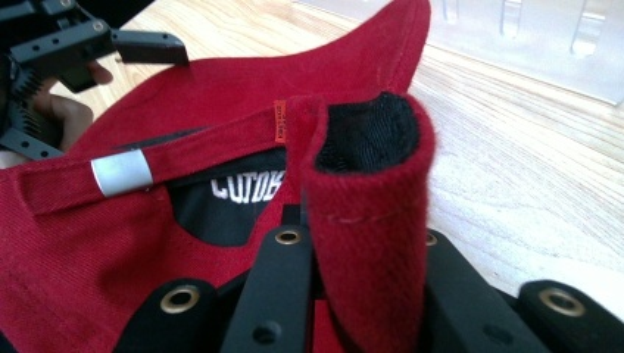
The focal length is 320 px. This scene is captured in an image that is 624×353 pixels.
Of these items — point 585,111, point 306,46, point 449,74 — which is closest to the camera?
point 585,111

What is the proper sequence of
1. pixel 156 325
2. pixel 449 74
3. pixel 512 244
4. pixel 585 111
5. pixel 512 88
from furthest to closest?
pixel 449 74
pixel 512 88
pixel 585 111
pixel 512 244
pixel 156 325

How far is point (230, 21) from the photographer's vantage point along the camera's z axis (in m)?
0.369

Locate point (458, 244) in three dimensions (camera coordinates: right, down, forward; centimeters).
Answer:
(8.0, 3.8, 17.4)

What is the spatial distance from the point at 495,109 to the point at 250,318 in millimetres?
210

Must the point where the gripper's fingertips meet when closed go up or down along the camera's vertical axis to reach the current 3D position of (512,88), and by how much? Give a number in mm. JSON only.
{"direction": "up", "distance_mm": 64}

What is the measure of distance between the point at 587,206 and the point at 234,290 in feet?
0.606

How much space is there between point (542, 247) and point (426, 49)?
0.164 m

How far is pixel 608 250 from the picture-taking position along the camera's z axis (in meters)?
0.152

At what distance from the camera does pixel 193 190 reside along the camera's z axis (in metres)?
0.195

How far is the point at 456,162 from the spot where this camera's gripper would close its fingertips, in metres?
0.118

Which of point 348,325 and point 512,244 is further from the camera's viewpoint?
point 512,244

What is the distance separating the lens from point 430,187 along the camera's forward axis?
0.638 feet

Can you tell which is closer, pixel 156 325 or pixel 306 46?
pixel 156 325

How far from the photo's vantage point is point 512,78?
212 millimetres

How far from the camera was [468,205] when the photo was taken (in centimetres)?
18.3

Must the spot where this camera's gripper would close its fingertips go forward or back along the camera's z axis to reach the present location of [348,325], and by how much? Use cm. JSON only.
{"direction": "back", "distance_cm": 5.3}

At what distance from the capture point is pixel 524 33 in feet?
0.612

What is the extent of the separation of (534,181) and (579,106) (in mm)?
58

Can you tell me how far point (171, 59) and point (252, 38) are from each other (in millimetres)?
176

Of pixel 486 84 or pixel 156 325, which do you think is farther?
pixel 486 84

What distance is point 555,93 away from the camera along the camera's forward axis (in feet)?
0.649

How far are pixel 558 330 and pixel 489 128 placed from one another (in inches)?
6.88

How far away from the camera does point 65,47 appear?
0.530 ft

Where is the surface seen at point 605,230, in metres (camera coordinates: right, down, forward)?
(0.145, 0.027, 0.156)

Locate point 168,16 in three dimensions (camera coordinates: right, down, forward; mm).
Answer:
(-192, -214, 426)

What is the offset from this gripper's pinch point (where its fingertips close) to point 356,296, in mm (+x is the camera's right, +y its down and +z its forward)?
(-1, 14, -57)
